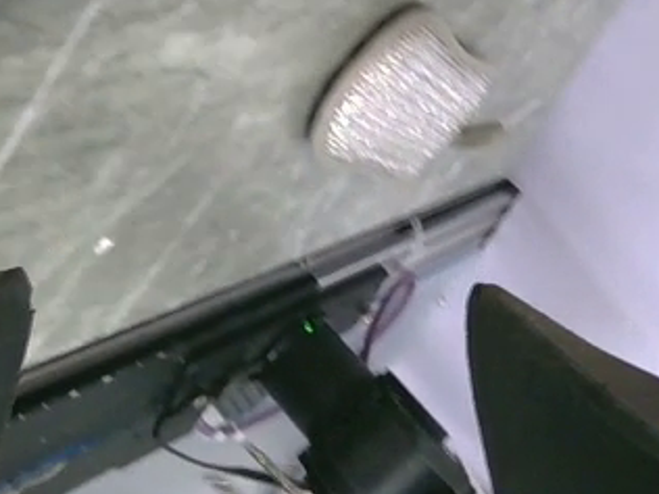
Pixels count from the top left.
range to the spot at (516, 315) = 122 mm
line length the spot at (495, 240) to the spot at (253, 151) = 450 mm
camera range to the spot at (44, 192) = 296 mm
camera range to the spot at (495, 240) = 784 mm
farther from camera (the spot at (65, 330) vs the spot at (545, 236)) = The spot at (545, 236)
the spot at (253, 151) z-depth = 379 mm
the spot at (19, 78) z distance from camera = 248 mm
